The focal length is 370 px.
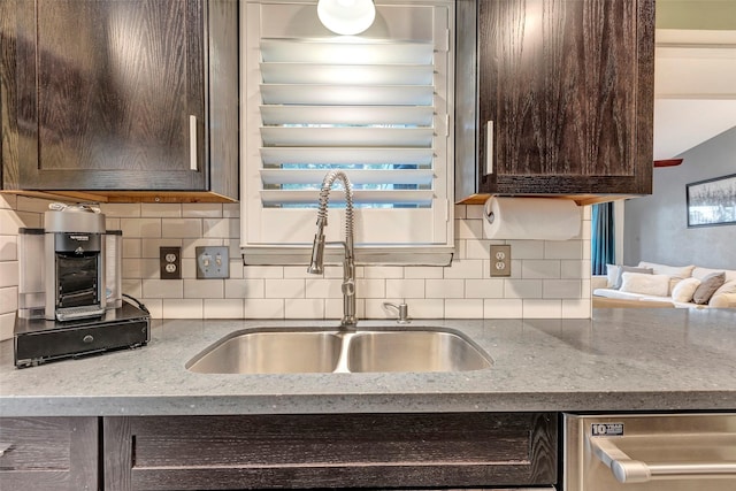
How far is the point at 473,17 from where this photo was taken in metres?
1.04

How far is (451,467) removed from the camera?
2.32 feet

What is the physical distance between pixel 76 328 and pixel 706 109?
5.55 meters

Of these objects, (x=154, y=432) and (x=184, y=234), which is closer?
(x=154, y=432)

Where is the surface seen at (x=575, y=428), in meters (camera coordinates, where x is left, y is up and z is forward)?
(-0.39, -0.34, 0.69)

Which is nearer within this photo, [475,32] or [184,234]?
[475,32]

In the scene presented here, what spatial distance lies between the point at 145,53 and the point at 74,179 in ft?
1.21

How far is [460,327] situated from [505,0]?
935 mm

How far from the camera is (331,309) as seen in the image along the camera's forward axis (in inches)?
50.5

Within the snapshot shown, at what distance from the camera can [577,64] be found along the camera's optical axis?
979 mm

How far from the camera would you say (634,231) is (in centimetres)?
641

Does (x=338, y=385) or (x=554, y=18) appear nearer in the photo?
(x=338, y=385)

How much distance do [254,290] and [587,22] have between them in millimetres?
1257

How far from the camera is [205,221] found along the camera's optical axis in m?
1.27

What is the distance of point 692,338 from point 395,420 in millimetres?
940

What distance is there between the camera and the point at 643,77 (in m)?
0.98

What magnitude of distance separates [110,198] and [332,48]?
89 centimetres

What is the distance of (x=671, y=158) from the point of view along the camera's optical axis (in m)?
5.59

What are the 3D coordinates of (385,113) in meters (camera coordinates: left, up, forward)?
(-0.06, 0.44, 1.23)

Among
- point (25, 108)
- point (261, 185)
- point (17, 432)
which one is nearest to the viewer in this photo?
point (17, 432)

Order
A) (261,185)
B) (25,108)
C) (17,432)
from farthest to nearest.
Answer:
1. (261,185)
2. (25,108)
3. (17,432)

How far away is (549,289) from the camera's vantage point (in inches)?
51.8

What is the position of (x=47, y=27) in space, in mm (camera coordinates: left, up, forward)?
(803, 548, 929)
